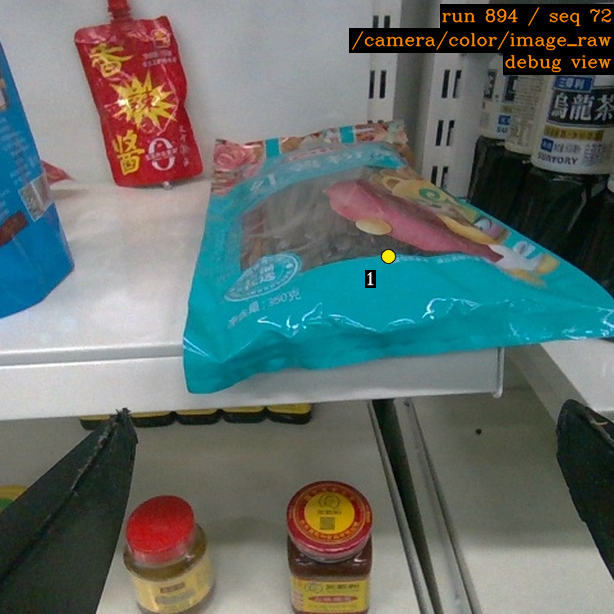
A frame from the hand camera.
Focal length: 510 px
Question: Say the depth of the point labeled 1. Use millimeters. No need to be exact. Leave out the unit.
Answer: 258

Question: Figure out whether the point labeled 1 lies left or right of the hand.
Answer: right

